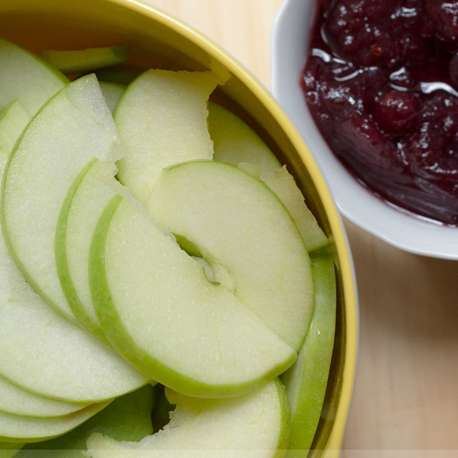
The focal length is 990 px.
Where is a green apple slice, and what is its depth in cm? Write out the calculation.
Pixel: (52, 179)
Endpoints: (25, 276), (82, 77)
Apparent span = √((82 - 25)² + (276 - 77)²) = 207 px
True span ≈ 5.9 cm
Distance from the camera = focal length · true span / apparent span = 990 · 5.9 / 207 = 28.2 cm
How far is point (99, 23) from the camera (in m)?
0.29
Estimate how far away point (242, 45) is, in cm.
34.9
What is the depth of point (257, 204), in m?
0.28
